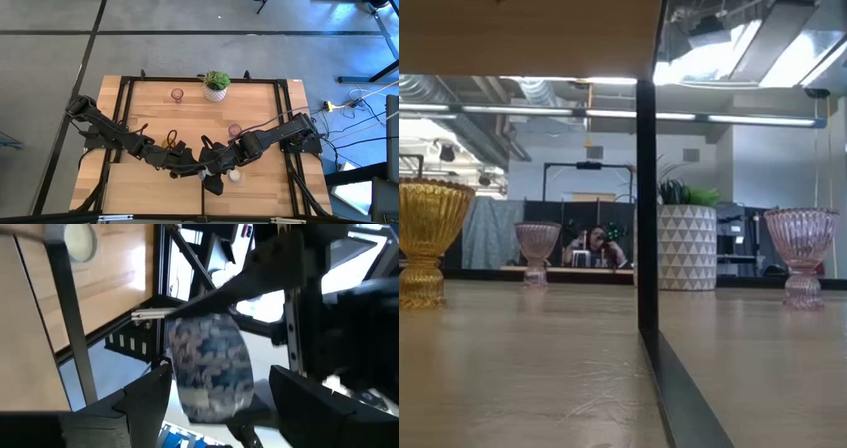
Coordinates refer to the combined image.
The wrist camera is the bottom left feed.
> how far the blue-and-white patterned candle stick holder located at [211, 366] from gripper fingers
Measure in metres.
0.016
